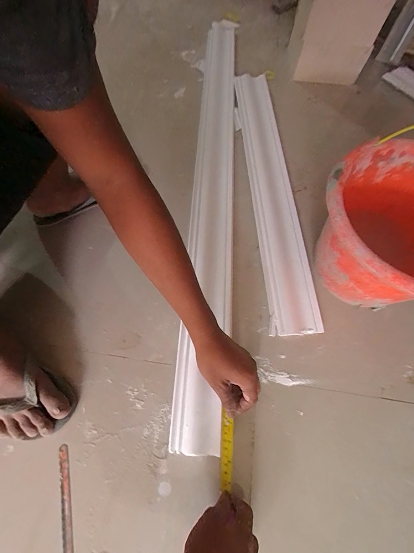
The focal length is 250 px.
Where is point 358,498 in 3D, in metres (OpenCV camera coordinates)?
(0.230, 0.336, 0.380)

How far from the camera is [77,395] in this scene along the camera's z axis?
1.355 feet

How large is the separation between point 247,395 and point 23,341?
383mm

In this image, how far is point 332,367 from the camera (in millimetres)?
452

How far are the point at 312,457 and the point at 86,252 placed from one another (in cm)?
55.8

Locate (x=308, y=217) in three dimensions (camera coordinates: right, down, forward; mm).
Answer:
(265, -156, 658)

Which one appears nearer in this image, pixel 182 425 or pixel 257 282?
pixel 182 425

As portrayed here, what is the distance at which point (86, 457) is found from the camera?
15.07 inches

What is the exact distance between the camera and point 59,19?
0.188 metres

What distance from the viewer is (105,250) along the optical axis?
530 millimetres

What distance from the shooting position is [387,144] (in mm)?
402

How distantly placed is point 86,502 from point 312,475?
1.110ft

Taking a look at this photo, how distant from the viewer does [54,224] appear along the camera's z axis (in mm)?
550

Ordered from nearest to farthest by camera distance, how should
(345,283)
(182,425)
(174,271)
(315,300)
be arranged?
(174,271)
(182,425)
(345,283)
(315,300)

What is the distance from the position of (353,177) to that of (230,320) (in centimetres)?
34.1

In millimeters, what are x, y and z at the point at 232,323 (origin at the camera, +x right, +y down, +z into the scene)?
(48, 89, 479)

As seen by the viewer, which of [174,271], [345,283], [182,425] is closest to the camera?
[174,271]

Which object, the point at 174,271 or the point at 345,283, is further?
the point at 345,283

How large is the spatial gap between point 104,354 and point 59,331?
9.5 cm

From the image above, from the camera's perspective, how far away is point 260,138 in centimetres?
69.1

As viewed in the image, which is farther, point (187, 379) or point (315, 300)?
point (315, 300)

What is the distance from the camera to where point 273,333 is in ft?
1.539

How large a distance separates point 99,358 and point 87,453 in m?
0.141
